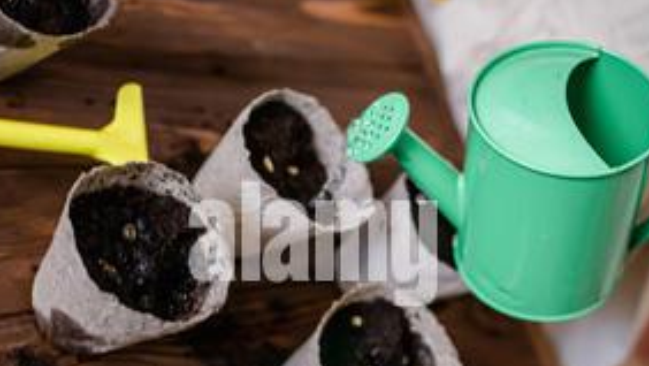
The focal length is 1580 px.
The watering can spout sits 815 mm from the camera.
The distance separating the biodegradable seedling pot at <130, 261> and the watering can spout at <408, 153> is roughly 154 mm.
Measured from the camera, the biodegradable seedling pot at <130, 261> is 788 mm away.
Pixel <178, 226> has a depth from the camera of 798 mm.
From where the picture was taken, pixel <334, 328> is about 858 mm away.
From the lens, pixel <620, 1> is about 943 mm away.
